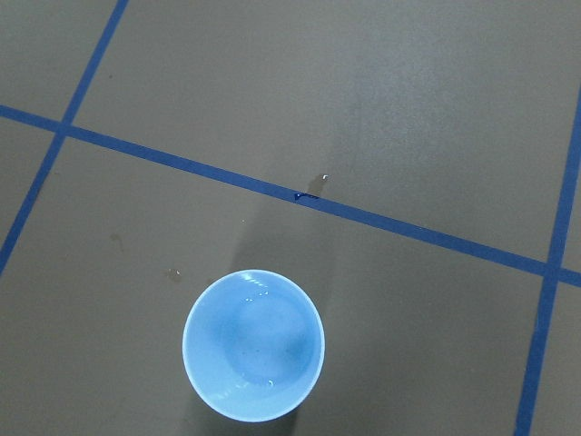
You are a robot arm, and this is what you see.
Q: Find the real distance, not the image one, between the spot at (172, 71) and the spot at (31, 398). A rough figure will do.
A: 11 inches
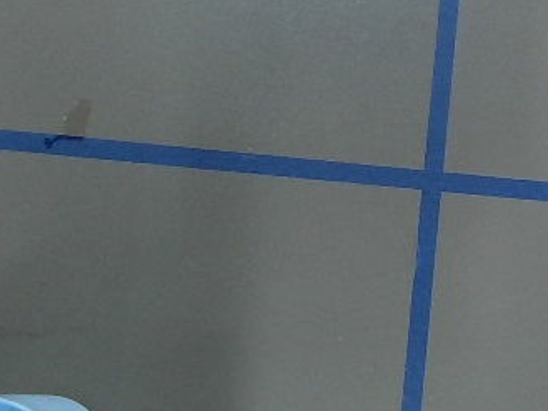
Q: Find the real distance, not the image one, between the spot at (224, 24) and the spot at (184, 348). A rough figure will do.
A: 6 inches
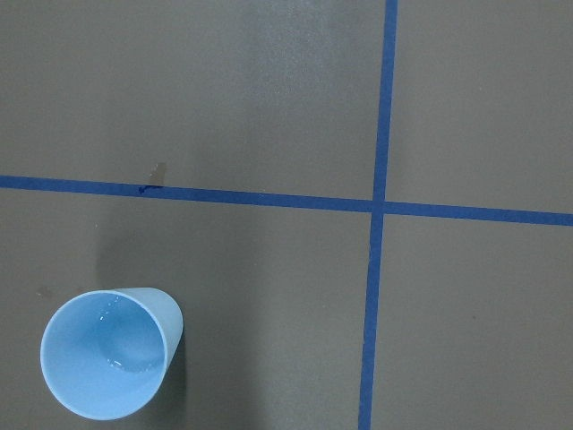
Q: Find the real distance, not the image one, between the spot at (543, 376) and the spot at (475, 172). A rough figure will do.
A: 7 inches
